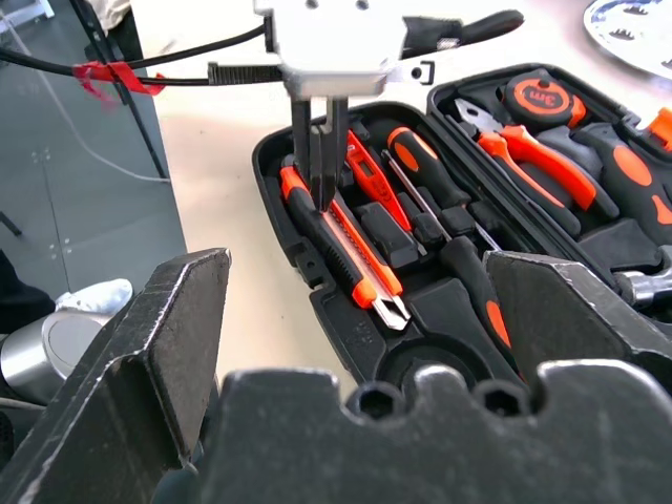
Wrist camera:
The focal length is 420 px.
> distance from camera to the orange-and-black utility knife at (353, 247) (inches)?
10.0 in.
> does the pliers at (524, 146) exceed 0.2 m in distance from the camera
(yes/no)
Yes.
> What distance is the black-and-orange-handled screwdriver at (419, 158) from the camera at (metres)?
0.293 m.
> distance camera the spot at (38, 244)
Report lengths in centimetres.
110.9 cm.
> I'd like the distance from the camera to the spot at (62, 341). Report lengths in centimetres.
34.9 cm.
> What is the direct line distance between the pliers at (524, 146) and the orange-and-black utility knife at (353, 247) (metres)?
0.151 m.
